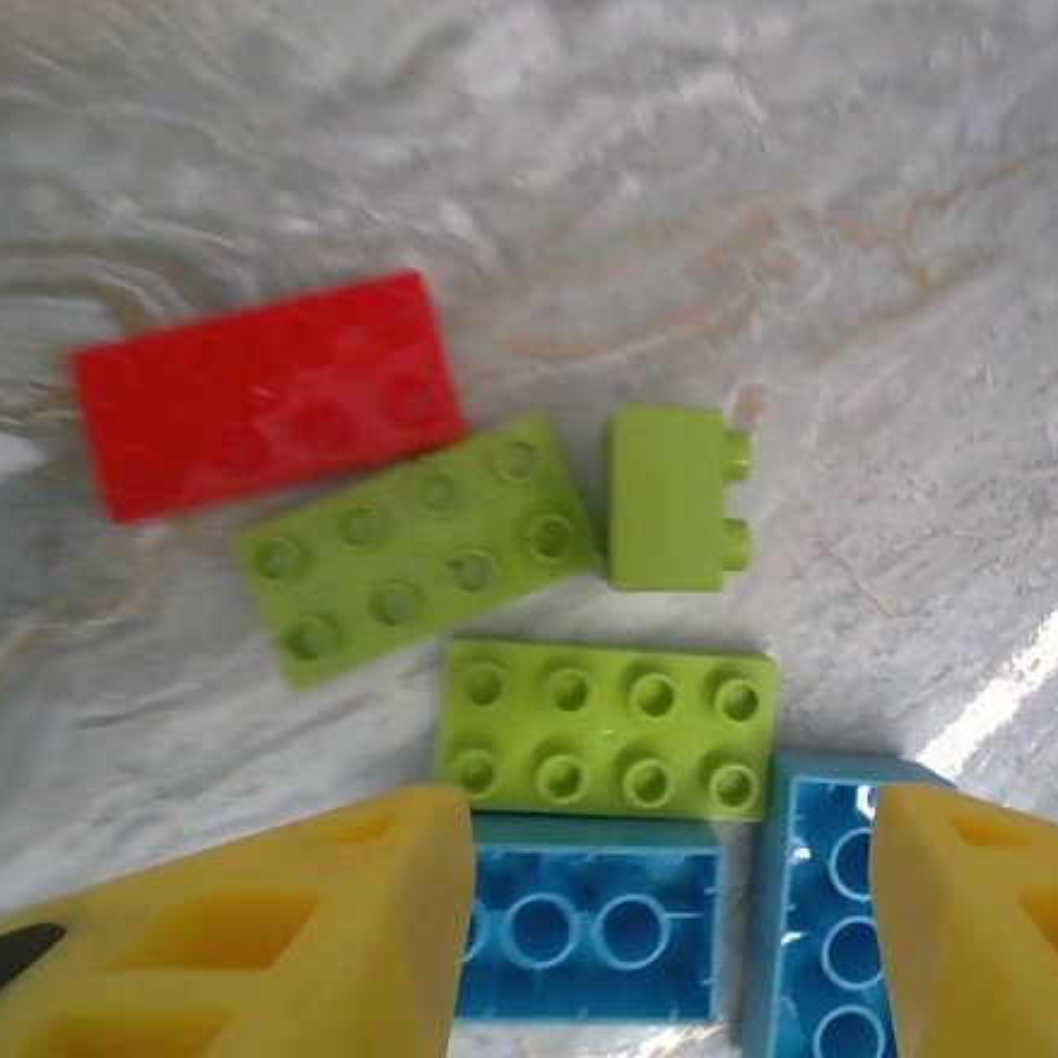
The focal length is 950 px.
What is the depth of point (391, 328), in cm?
17.1
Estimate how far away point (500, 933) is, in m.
0.165
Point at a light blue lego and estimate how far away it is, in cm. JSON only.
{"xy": [594, 919], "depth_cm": 16.6}
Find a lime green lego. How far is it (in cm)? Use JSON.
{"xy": [676, 456], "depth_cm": 16.4}
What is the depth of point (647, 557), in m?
0.164
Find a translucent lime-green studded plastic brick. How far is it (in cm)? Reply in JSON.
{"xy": [553, 726], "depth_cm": 17.9}
